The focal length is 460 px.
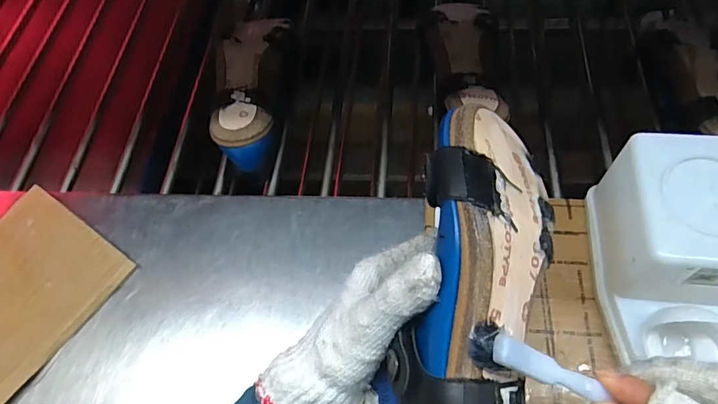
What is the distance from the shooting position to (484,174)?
23.2 centimetres

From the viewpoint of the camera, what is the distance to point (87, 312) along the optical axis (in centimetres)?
44.0

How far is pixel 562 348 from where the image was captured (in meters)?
0.370

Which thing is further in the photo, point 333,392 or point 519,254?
point 333,392

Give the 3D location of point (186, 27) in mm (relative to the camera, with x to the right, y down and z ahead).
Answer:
(-310, -315, 852)

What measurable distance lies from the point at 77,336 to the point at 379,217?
29.7 centimetres

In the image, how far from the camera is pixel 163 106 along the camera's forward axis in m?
0.815

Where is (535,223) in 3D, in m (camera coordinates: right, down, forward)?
(0.097, 0.012, 0.250)

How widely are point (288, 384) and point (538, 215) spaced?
0.171 metres

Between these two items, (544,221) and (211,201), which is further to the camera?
(211,201)

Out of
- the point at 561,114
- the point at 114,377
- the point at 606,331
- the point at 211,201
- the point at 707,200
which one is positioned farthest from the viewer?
the point at 561,114

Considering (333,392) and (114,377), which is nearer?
(333,392)

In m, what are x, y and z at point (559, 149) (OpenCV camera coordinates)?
(0.465, -0.121, 1.046)

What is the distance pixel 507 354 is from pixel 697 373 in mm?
100

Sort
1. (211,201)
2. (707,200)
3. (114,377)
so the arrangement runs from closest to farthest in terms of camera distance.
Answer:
(707,200) < (114,377) < (211,201)

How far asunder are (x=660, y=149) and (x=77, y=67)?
78.7 cm

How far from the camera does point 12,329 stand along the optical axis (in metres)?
0.434

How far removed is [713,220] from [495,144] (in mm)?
178

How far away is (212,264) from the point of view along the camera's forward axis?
45.3 centimetres

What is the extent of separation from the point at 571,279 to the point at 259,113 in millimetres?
357

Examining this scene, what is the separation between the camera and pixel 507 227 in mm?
228

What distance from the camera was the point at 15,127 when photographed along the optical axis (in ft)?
2.201

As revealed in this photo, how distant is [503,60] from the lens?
1032 millimetres
